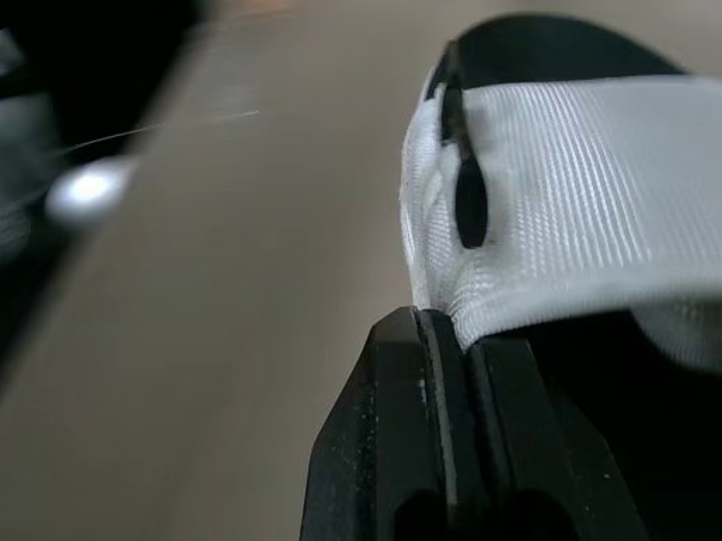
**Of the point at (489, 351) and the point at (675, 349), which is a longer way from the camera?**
the point at (675, 349)

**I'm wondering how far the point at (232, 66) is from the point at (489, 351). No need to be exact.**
about 7 in

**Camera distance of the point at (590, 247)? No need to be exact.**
about 3 in

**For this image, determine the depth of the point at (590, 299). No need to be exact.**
about 3 in

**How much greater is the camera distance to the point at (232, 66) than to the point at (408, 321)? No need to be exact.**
about 5 in

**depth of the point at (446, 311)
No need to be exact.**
about 3 in

